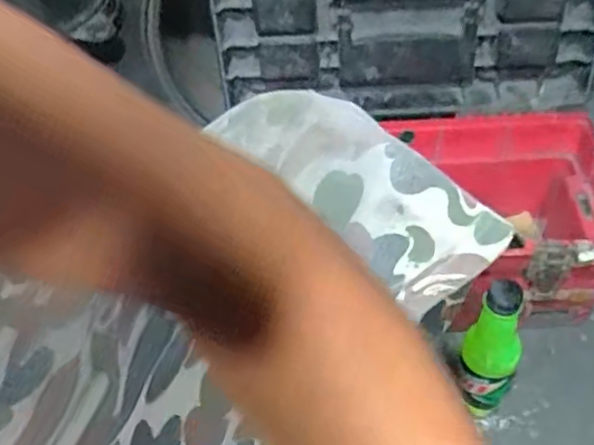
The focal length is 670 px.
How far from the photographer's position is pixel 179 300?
0.706ft

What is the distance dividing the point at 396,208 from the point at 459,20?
0.493 metres

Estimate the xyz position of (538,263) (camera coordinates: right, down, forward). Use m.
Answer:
(0.242, 0.041, 0.662)

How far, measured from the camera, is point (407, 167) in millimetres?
337

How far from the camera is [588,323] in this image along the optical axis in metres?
0.776

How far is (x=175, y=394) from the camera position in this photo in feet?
0.933

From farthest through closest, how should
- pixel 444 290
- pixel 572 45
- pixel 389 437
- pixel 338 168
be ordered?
pixel 572 45
pixel 444 290
pixel 338 168
pixel 389 437

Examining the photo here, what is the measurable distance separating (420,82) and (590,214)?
0.820ft

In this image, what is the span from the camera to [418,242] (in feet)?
1.114

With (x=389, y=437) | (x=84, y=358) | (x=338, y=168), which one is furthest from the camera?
(x=338, y=168)

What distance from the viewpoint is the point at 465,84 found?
31.32 inches

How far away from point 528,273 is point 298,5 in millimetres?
384

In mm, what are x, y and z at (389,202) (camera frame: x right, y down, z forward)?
(46, -10, 329)

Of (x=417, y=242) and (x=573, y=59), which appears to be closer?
(x=417, y=242)

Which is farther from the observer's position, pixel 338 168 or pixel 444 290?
pixel 444 290

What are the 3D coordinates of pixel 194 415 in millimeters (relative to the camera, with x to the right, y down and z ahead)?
(-43, 81, 286)

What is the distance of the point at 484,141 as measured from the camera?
0.800 m

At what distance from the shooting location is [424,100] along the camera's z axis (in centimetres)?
82.0

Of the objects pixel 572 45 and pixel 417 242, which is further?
pixel 572 45

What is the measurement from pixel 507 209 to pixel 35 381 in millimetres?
724

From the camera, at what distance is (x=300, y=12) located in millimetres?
755

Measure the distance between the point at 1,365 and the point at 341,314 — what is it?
0.175 m

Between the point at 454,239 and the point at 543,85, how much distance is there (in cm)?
51.6
